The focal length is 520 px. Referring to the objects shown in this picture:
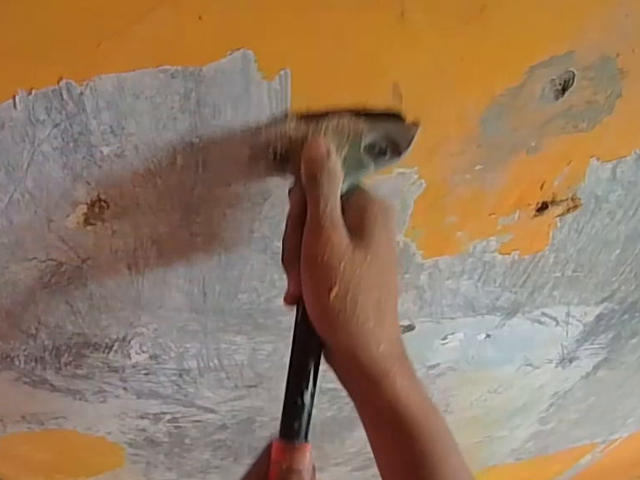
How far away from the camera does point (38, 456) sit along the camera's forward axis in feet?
2.101

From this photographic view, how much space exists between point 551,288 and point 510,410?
0.324 meters

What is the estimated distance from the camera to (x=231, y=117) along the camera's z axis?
0.318 metres

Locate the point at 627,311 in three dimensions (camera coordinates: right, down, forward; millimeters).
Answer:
(410, 74, 591)

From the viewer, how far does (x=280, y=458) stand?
0.956 feet

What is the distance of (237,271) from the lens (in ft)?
1.399

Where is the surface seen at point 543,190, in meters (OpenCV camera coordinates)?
(0.189, -0.046, 0.408)

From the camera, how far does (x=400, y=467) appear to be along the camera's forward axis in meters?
0.304

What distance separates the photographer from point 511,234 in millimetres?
442

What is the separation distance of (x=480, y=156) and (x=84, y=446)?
2.086 feet

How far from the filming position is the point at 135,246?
38.5 cm

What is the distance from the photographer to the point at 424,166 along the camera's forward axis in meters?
0.373

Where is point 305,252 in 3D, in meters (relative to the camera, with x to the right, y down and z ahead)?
(-0.008, 0.007, 0.281)

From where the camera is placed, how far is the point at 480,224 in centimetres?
42.9
